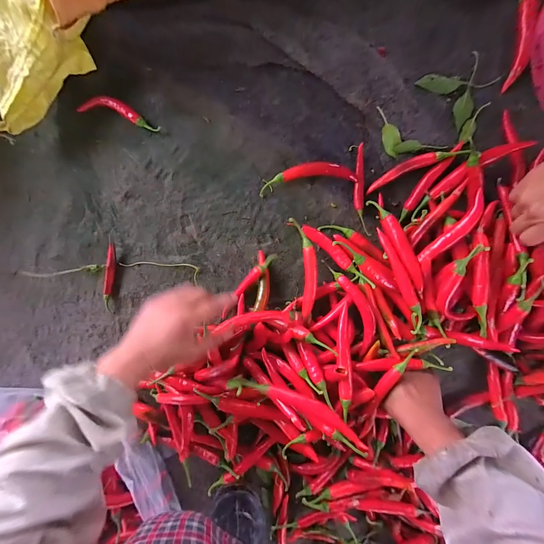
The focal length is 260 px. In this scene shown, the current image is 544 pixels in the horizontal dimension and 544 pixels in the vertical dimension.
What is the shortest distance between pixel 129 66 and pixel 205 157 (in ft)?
0.636

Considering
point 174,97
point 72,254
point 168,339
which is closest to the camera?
point 168,339

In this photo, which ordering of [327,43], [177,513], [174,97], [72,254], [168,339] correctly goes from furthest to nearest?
[72,254], [174,97], [327,43], [168,339], [177,513]

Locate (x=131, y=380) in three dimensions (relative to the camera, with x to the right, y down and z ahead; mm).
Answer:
(-166, 128, 305)

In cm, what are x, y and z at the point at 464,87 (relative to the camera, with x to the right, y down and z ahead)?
(28.9, -27.6, 38.6)

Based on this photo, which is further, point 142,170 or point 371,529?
point 371,529

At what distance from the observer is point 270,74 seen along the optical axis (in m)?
0.397

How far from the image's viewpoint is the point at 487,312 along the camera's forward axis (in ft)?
1.167

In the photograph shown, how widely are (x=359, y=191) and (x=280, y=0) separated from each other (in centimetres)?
30.1

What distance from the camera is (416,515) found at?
17.22 inches

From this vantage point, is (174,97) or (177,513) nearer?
(177,513)

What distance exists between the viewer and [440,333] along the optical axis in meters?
0.393

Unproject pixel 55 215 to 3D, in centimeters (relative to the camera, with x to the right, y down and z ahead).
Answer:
(-38.8, -10.2, 46.2)

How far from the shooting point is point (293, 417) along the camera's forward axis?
0.361 metres

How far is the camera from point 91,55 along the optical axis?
42.5 cm

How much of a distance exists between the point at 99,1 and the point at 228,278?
40.8cm

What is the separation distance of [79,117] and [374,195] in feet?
1.713

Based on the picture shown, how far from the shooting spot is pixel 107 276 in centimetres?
45.7

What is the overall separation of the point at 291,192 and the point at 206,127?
17.5cm

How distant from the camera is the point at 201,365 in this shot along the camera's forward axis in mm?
439

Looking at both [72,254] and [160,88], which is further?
[72,254]

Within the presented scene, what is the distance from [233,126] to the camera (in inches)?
16.29

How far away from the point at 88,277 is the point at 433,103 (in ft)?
2.094
